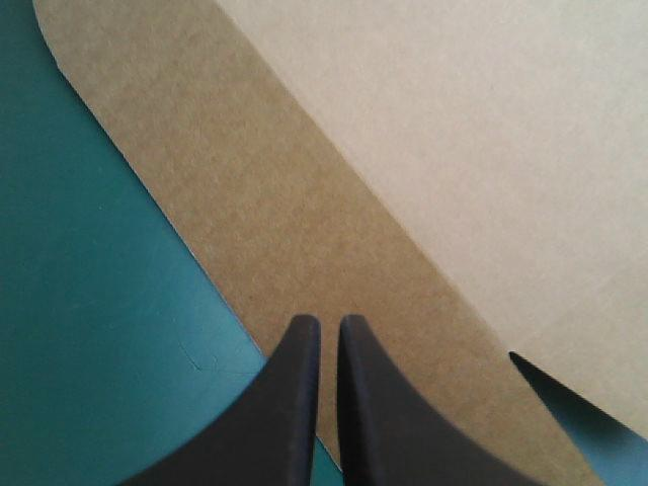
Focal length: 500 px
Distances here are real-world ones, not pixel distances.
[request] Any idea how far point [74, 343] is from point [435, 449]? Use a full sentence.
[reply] The direct distance between point [74, 343] and point [435, 449] works out to 9.3 inches.
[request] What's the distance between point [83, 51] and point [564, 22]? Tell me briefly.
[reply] Straight-line distance, point [83, 51] to point [564, 22]: 11.3 inches.
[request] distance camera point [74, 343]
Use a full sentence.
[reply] Point [74, 343] appears at a camera distance of 10.0 inches.
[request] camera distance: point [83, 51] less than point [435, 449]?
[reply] no
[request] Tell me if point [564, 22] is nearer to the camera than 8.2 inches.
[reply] no
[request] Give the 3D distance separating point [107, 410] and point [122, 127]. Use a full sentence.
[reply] In the real scene, point [107, 410] and point [122, 127] are separated by 6.0 inches, point to point.
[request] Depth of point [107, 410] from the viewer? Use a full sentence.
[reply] Point [107, 410] appears at a camera distance of 9.7 inches.
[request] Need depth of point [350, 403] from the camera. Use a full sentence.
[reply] Point [350, 403] appears at a camera distance of 3.5 inches.
